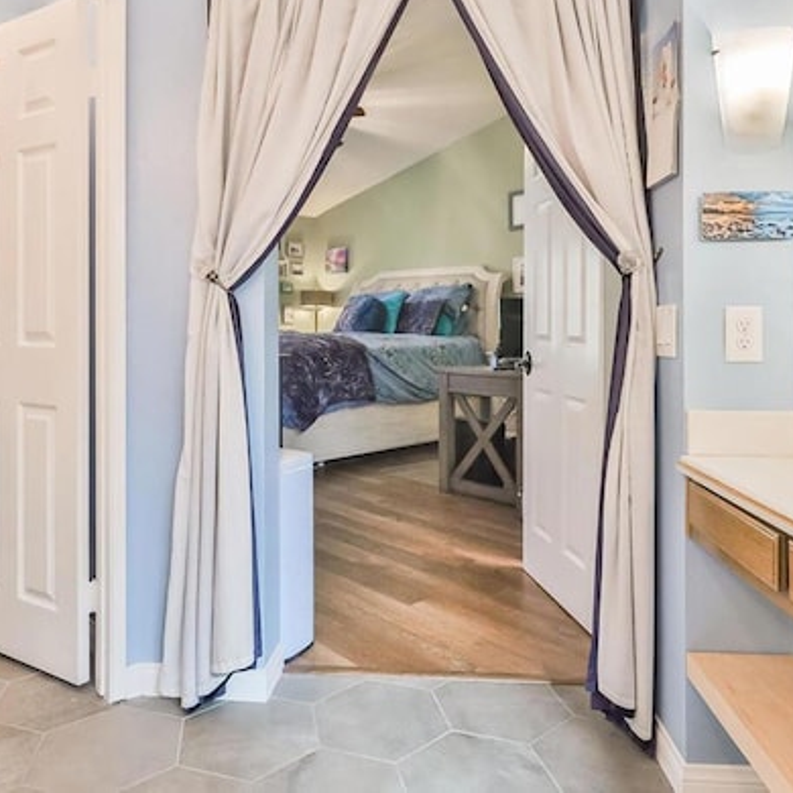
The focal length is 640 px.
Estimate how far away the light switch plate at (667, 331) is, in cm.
157.0
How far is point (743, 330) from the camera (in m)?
1.49
